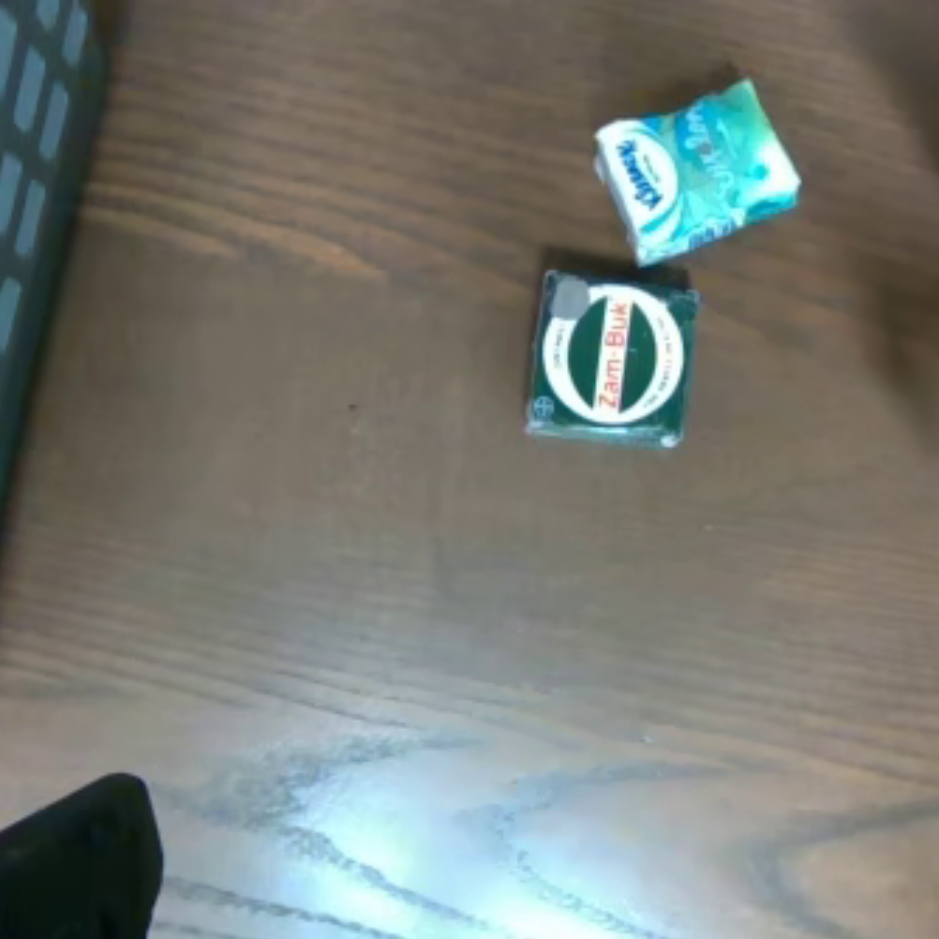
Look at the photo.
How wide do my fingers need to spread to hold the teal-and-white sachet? about 2.7 inches
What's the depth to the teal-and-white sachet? about 14.1 inches
